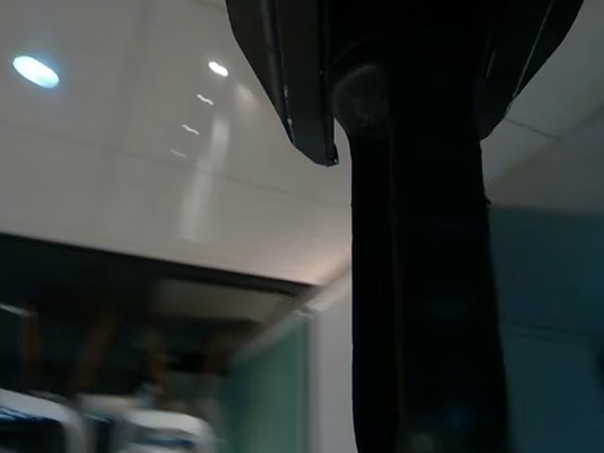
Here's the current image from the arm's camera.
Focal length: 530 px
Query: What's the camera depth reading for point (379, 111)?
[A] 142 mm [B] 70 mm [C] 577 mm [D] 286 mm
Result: [B] 70 mm
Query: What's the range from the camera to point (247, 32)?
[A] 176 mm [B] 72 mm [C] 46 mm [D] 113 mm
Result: [B] 72 mm
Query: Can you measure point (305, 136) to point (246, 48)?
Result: 17 mm
